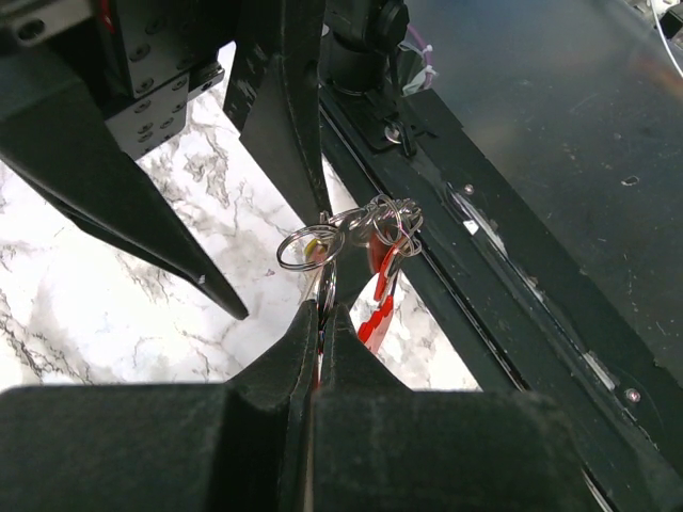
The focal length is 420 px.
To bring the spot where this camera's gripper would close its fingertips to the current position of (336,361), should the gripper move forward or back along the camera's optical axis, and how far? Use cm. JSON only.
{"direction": "back", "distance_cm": 5.7}

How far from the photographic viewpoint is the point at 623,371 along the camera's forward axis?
0.371 meters

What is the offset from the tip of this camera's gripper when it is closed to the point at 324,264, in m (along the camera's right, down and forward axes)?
(-0.001, -0.018, 0.010)

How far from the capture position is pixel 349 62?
43.0cm

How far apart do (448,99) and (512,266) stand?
0.711 ft

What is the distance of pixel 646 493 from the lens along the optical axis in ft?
1.091

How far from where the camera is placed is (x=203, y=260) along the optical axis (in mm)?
148

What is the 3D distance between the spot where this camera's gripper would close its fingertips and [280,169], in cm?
6.9

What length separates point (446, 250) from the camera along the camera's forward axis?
409 millimetres

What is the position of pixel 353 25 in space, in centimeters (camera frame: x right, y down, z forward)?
(0.8, -20.9, 36.8)

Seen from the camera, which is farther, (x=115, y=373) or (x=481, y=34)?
(x=481, y=34)

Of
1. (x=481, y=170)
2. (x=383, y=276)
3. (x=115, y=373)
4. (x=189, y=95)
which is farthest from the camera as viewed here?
(x=481, y=170)

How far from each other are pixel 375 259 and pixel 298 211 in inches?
1.72

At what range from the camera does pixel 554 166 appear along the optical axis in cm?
46.6

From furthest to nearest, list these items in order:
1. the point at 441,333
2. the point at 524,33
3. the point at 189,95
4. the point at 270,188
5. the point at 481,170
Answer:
the point at 524,33, the point at 481,170, the point at 270,188, the point at 441,333, the point at 189,95

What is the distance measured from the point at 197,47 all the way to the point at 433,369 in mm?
302

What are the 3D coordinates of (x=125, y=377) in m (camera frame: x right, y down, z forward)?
(-0.172, 0.091, 0.325)

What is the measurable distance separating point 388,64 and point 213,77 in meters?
0.318

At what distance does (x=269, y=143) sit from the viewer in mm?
172

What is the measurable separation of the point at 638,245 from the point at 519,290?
152mm

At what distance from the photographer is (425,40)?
1.742 ft

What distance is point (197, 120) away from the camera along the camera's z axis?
0.440m

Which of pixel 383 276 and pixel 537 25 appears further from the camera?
pixel 537 25

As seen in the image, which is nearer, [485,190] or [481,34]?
[485,190]

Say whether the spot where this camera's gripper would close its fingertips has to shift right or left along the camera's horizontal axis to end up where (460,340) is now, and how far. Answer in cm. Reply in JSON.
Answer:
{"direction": "right", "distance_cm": 11.1}

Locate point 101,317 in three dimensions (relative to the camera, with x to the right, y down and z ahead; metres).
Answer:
(-0.201, 0.047, 0.343)

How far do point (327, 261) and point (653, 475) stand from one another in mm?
360
